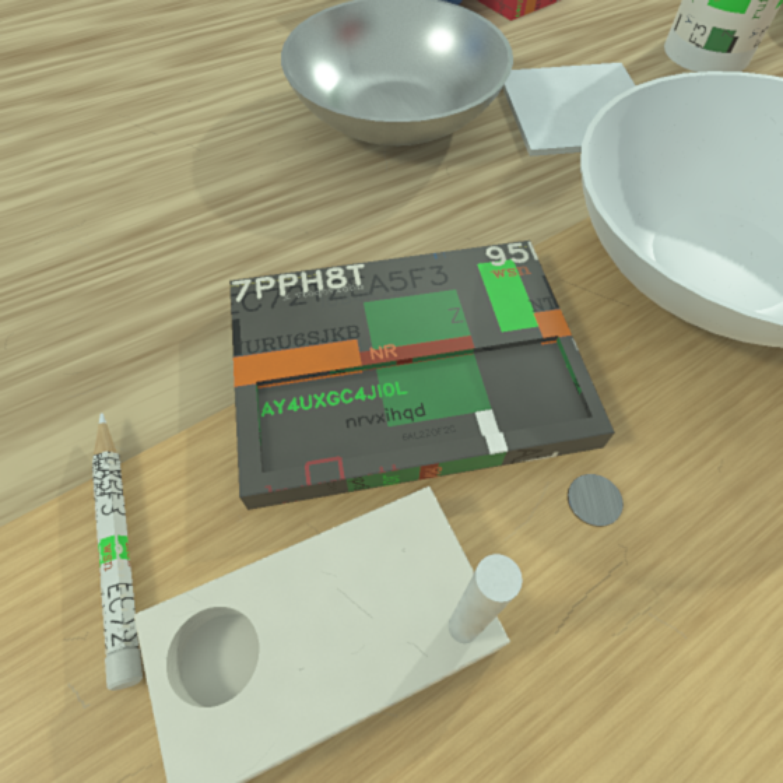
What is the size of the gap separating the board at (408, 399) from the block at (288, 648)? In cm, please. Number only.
1.1
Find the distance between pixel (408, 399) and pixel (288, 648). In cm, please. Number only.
10.7
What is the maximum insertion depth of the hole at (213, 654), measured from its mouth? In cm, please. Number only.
1.5
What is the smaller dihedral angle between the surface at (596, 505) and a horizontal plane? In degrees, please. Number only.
0
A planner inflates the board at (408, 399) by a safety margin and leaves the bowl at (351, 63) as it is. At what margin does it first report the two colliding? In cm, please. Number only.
8.0
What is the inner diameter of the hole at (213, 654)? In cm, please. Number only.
3.0
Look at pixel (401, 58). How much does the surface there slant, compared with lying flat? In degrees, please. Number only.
37
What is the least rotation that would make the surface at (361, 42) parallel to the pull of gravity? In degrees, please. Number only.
41
